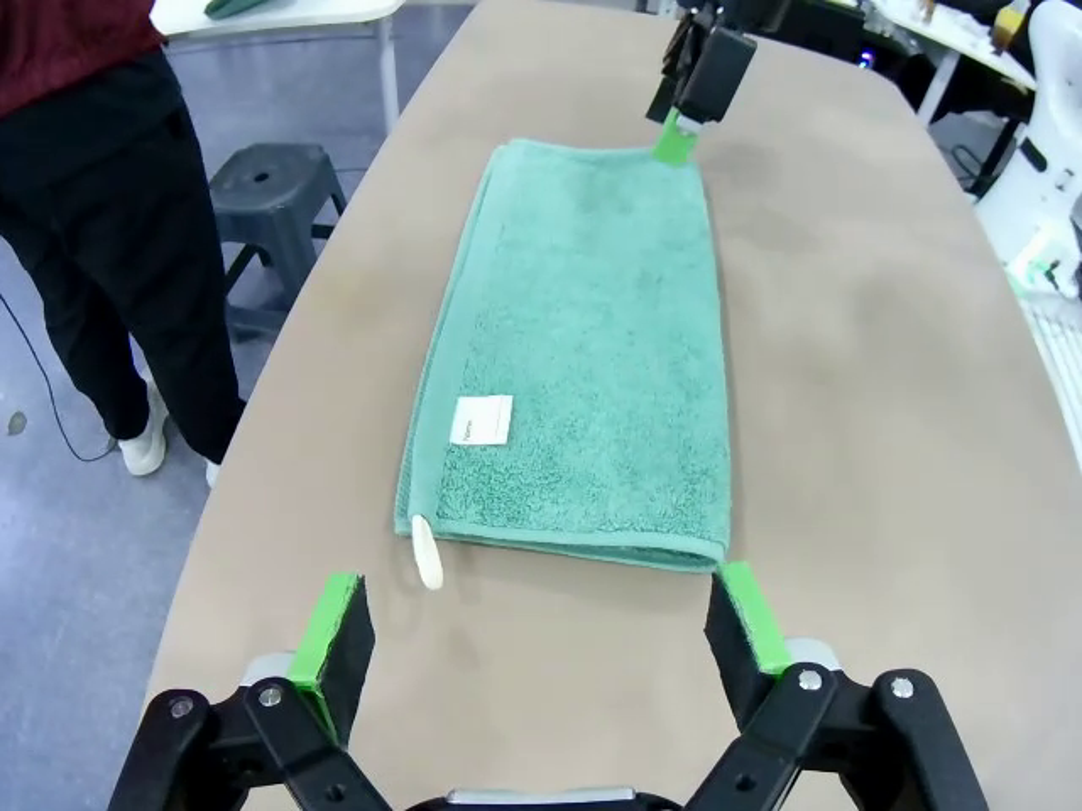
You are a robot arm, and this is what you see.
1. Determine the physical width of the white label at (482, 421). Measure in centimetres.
Close to 3.0 centimetres.
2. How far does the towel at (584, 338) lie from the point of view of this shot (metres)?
Looks like 0.367 metres.
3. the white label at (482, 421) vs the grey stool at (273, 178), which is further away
It would be the grey stool.
